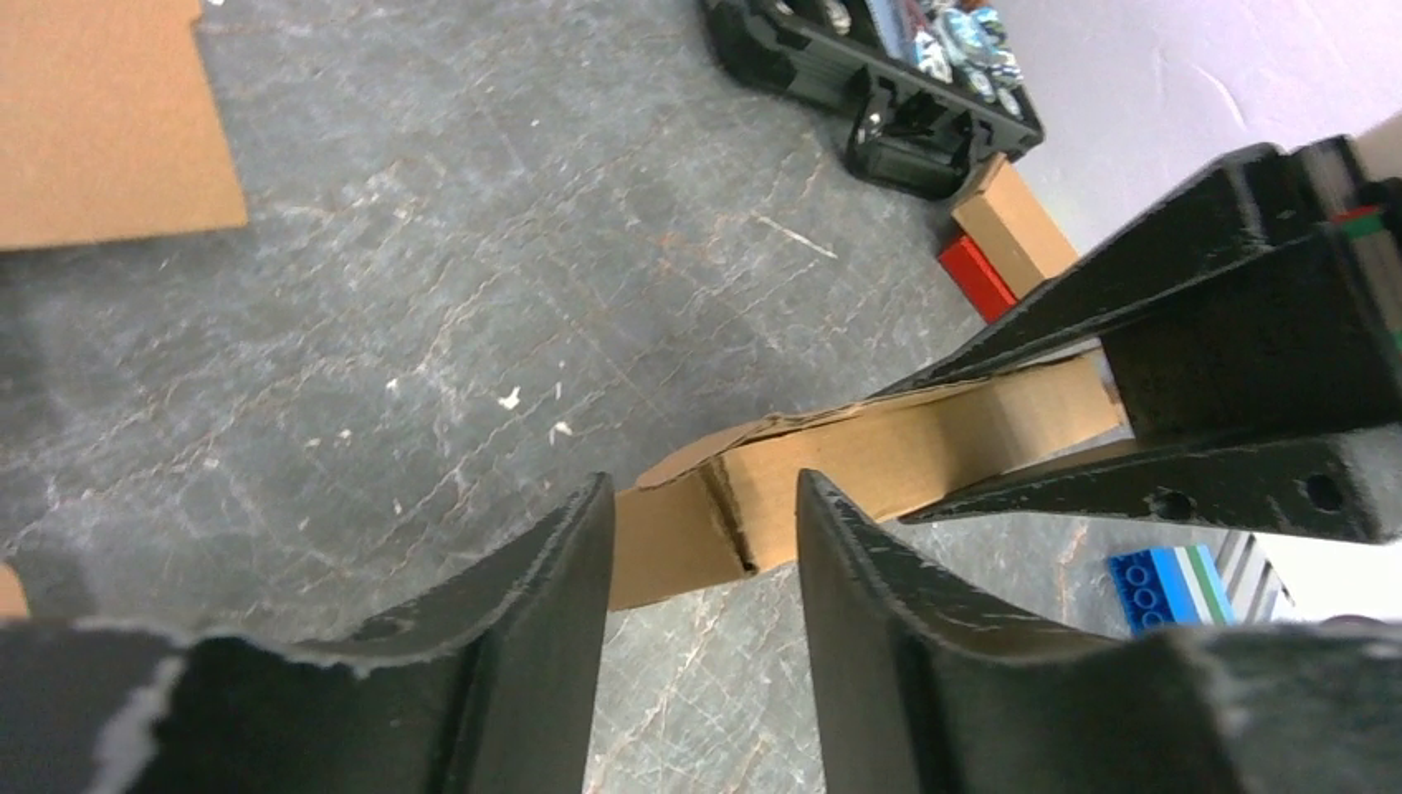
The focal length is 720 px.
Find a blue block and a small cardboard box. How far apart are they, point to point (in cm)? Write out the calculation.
Blue block: pixel (1146, 574), depth ≈ 49.9 cm
Small cardboard box: pixel (1001, 214), depth ≈ 51.4 cm
Gap in the image plane ≈ 27.5 cm
Depth gap = 51.4 − 49.9 = 1.5 cm
Distance = √(gap in the image plane² + depth gap²) = √(27.5² + 1.5²) = 27.5 cm
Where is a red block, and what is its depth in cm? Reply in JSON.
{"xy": [971, 272], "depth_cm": 53.4}
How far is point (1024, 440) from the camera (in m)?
0.24
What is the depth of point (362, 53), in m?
0.32
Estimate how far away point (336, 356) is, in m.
0.26
